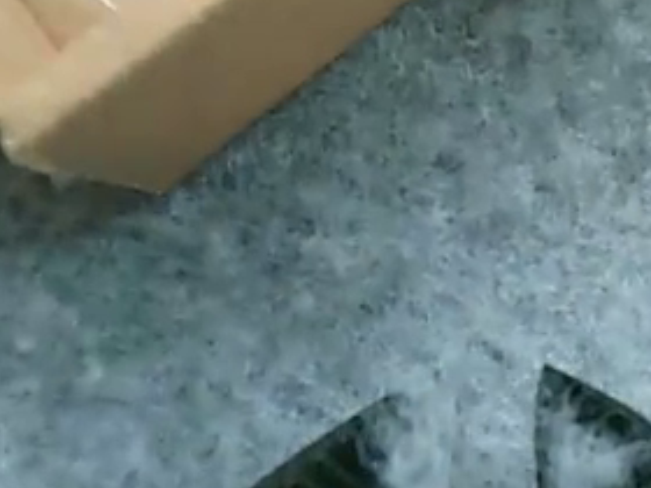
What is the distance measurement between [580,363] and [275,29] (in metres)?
0.056

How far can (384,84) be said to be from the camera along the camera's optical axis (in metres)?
0.137

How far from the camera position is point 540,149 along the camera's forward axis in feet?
0.435

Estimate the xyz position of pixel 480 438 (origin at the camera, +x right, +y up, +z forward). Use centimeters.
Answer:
(1.9, -2.5, 13.1)

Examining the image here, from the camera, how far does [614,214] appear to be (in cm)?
13.0

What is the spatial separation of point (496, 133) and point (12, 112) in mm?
60

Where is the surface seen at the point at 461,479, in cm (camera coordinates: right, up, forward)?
(1.7, -3.0, 13.1)

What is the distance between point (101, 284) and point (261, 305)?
2.1cm

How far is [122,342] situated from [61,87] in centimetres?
5.0

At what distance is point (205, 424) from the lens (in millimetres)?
139

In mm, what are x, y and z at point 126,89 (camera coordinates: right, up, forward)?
(-18, 14, 103)

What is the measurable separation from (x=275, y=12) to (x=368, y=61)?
31 millimetres

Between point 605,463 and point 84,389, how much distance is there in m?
0.069

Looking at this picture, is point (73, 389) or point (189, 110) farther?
point (73, 389)

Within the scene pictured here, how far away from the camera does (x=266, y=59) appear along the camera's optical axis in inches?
4.67

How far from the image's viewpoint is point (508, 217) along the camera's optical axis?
0.133m

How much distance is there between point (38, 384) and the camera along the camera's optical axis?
14.3 cm

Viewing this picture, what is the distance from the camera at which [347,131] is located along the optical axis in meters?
0.138

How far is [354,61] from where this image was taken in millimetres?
138
